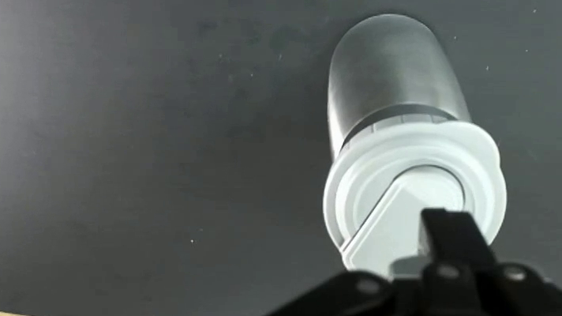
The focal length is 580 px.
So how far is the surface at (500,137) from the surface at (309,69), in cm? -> 17.9 cm.
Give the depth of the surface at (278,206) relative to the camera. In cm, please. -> 55.0 cm.
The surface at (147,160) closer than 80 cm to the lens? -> Yes.
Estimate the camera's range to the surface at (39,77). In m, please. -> 0.520 m.
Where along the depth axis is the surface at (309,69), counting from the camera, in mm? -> 490 mm.
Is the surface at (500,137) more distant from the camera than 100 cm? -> No.
